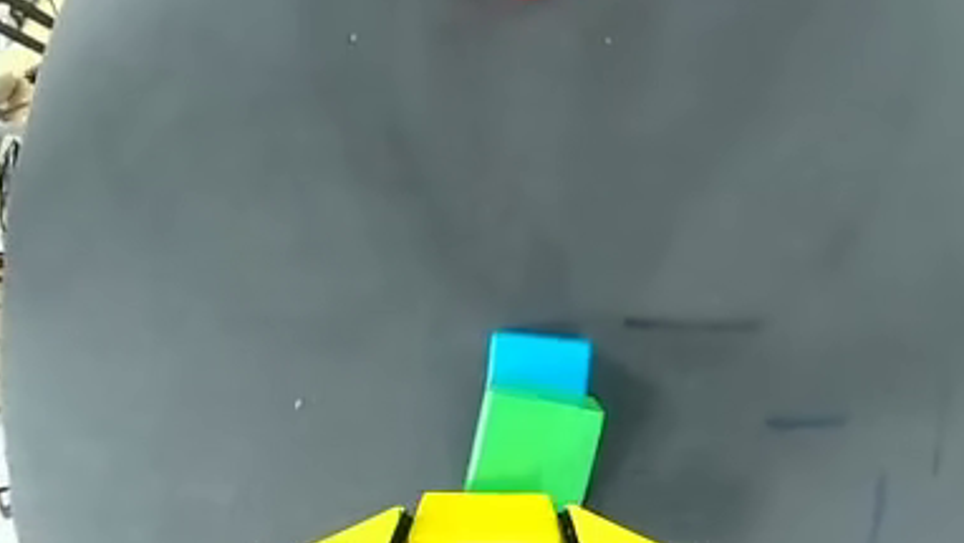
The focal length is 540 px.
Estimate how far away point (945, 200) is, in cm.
17.1
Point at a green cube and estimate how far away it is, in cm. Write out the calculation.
Position in the image: (538, 443)
Endpoints: (475, 433), (594, 457)
Size in pixels = sqrt((594 - 475)^2 + (457 - 433)^2) = 121 px
Real size: about 3.0 cm
Depth = focal length * real size / size in pixels = 540 * 3.0 / 121 = 13.4 cm
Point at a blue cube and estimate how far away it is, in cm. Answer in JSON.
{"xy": [538, 362], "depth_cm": 15.5}
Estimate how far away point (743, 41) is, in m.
0.180
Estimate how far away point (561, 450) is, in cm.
12.6
